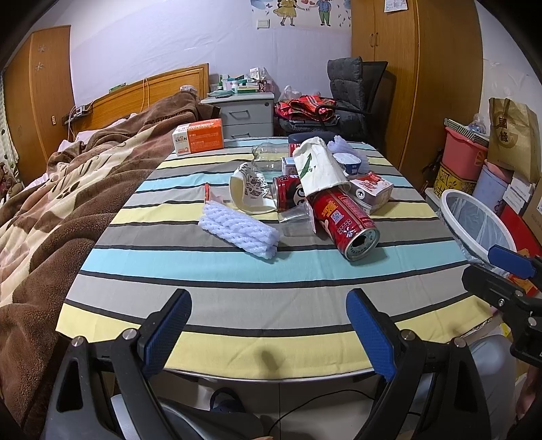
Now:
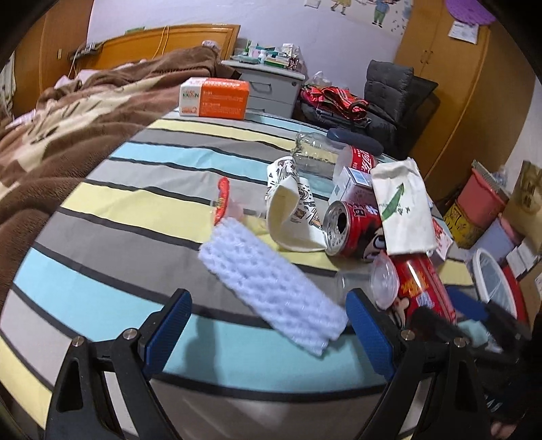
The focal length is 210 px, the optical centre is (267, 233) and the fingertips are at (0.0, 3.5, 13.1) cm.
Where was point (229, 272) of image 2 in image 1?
[213, 225]
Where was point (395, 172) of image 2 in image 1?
[303, 148]
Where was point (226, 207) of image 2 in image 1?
[209, 195]
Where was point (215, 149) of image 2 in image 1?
[205, 172]
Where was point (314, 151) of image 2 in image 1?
[267, 156]
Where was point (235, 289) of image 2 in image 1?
[216, 233]
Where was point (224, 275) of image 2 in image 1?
[211, 228]
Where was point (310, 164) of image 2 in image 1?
[268, 165]
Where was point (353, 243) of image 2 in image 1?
[283, 197]
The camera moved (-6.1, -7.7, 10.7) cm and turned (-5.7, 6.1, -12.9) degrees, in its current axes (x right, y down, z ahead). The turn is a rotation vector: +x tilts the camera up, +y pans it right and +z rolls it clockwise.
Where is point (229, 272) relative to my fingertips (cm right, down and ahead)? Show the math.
Match in image 1: (213, 225)
Lens distortion: small
With the camera's turn undone = (213, 225) rotated by (5.7, -6.1, 12.9) degrees = (194, 188)
Parallax in y = 188 − 272 = -84 px
Pixels from centre = 188 − 233 = -45 px
Depth = (focal length × move down − pixels from centre × move ahead) ÷ parallax = (210 × (-7.7) − (-45) × 10.7) ÷ (-84) = (-1617 − (-481.5)) ÷ (-84) = -1135.5 ÷ (-84) = 13.5 cm
Right of the camera = (x − centre x) × depth ÷ focal length = (229 − 267) × 13.5 ÷ 210 = -2.4 cm
Down from the camera = (y − centre y) × depth ÷ focal length = (272 − 233) × 13.5 ÷ 210 = 2.5 cm
Offset = (right, down, depth) − fingertips = (-2.4, 2.5, 13.5) − (0.0, 3.5, 13.1) = (-2.4, -1.0, 0.4) cm
Is that point where the fingertips would close? maybe
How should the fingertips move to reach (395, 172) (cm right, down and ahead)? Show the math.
Match in image 1: (303, 148)
Lens distortion: too large to triangulate
Estimated depth ≈ 15.0 cm
Right of the camera ≈ 11.0 cm
Down from the camera ≈ -5.3 cm
Offset = (right, down, depth) − fingertips = (11.0, -5.3, 15.0) − (0.0, 3.5, 13.1) = (11.0, -8.8, 1.9) cm
Is that point where the fingertips would close? no
